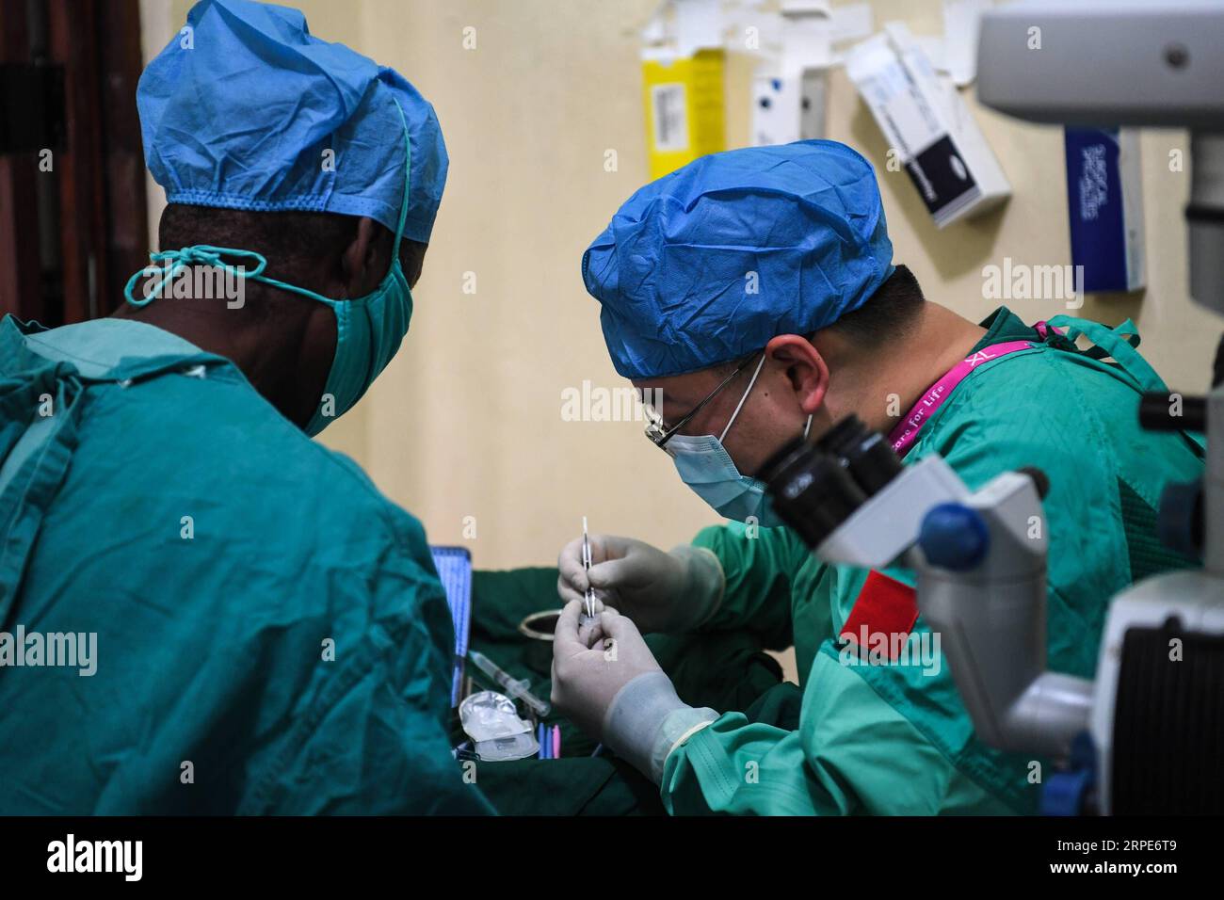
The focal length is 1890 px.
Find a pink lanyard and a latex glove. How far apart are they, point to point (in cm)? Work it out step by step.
Pink lanyard: pixel (946, 390), depth ~ 149.5 cm
Latex glove: pixel (619, 691), depth ~ 151.8 cm
Offset across the image ~ 35.4 cm
Depth offset = 151.8 - 149.5 = 2.3 cm
Distance = sqrt(offset across the image**2 + depth offset**2) = sqrt(35.4**2 + 2.3**2) = 35.5 cm
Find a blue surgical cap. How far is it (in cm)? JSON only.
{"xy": [737, 256], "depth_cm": 150.6}
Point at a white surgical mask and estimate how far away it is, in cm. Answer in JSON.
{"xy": [723, 472], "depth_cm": 161.2}
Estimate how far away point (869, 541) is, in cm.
108.9
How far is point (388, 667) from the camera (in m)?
1.242
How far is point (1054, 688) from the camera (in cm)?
110.9
